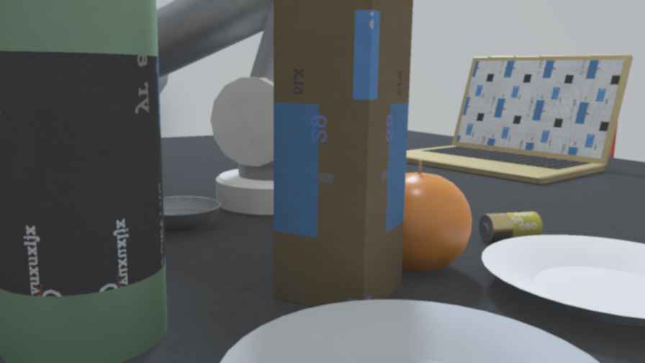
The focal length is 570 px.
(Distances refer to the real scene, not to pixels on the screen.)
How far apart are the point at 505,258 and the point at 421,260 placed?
0.070 m

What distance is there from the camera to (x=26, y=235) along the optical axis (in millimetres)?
271

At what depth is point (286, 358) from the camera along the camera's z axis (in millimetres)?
278

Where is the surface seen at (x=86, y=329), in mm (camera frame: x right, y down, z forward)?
(-116, 73, 283)

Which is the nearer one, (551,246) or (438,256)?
(438,256)

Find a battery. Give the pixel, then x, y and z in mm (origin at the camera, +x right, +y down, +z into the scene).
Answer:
(509, 226), at (166, 40, 510)

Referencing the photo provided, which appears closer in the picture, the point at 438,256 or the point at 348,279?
the point at 348,279

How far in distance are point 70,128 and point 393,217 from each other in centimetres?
20.7

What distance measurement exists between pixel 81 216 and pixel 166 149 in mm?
865

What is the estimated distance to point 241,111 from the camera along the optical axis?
0.591 metres

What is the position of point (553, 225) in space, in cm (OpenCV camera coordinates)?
(23.5, 4.5, 58.4)

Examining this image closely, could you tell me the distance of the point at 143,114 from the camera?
0.289 meters

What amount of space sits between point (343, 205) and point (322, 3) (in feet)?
0.389

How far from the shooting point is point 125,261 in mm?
289

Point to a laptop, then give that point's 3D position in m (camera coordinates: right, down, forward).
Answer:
(535, 118), at (0.383, -0.113, 1.033)

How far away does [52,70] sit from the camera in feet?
0.845

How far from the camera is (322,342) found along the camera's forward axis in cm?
29.6

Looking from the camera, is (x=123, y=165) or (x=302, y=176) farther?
(x=302, y=176)

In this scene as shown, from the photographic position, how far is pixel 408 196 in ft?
1.340
